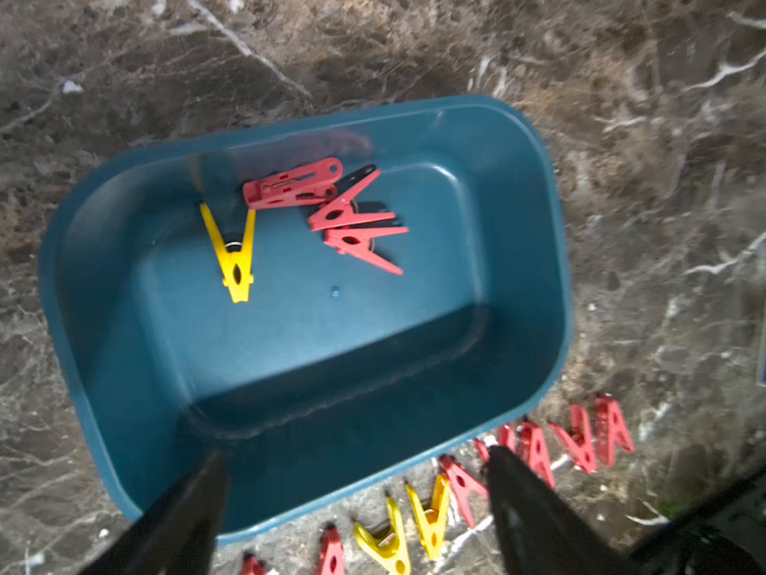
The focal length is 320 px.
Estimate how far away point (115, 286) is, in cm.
16.2
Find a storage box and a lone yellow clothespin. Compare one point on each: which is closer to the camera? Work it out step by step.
Storage box: at (516, 278), depth ≈ 21.2 cm
Lone yellow clothespin: at (233, 259), depth ≈ 18.6 cm
Compare the depths: 18.6 < 21.2
Closer: lone yellow clothespin
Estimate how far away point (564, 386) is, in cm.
27.6
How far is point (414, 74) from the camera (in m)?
0.223
